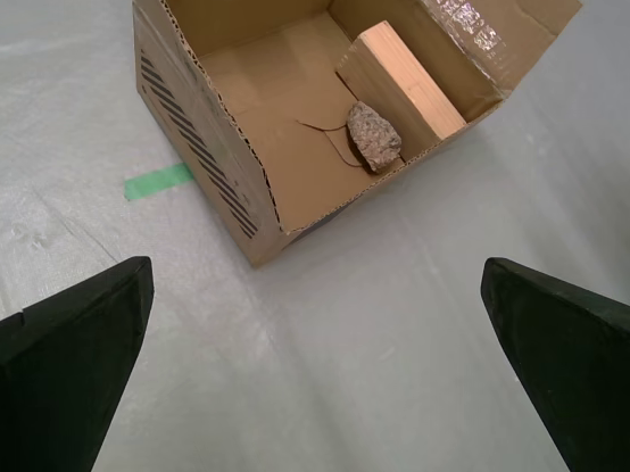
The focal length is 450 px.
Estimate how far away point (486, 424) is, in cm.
39.1
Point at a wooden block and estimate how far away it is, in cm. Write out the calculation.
Position in the image: (383, 74)
Opposite edges: (356, 39), (436, 142)
Size in pixels = sqrt((436 - 356)^2 + (142 - 39)^2) = 130 px
Real size: about 12.2 cm
Depth = focal length * real size / size in pixels = 450 * 12.2 / 130 = 42.2 cm
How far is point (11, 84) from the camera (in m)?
0.391
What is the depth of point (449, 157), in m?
0.480
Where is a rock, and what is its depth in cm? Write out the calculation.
Position in the image: (375, 137)
Opposite edges: (354, 105), (391, 161)
Size in pixels = sqrt((391 - 354)^2 + (161 - 105)^2) = 67 px
Real size: about 6.8 cm
Depth = focal length * real size / size in pixels = 450 * 6.8 / 67 = 45.7 cm
